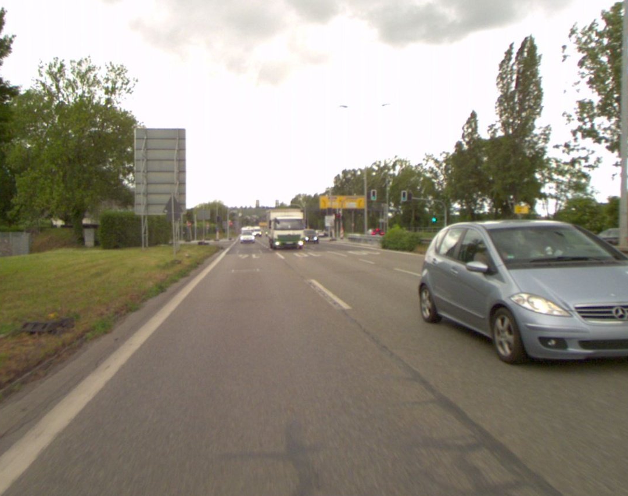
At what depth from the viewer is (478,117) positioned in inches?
2668

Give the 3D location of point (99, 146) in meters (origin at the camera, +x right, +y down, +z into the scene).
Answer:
(-17.47, -8.11, 40.21)

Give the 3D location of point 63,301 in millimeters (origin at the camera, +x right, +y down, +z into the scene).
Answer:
(-5580, 1193, 10991)

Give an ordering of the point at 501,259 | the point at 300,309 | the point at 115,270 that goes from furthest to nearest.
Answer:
the point at 115,270 → the point at 300,309 → the point at 501,259

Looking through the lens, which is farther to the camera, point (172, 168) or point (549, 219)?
point (549, 219)

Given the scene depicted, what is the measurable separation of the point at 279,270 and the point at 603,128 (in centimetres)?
3750

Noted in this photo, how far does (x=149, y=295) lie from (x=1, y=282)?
4982 mm

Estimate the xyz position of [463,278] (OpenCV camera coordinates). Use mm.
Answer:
(1873, 395, 7259)

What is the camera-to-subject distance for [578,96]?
45.1 meters

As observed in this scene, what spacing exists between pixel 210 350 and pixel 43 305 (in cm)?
523

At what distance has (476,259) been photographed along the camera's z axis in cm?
836

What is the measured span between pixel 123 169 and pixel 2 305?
29.4 metres

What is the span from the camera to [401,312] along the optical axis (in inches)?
391

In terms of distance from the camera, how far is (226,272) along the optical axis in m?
20.0

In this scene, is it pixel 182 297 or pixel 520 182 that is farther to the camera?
pixel 520 182

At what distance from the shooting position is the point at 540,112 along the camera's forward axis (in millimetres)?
57271

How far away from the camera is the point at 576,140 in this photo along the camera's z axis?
4693 cm

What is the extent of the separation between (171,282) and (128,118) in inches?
1027

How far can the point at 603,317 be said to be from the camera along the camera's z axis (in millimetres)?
6529

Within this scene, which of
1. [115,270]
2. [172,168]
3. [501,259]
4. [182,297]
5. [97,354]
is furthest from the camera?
[172,168]

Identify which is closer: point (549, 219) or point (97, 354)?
point (97, 354)

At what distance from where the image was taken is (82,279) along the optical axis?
1546cm

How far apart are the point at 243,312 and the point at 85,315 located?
299 centimetres
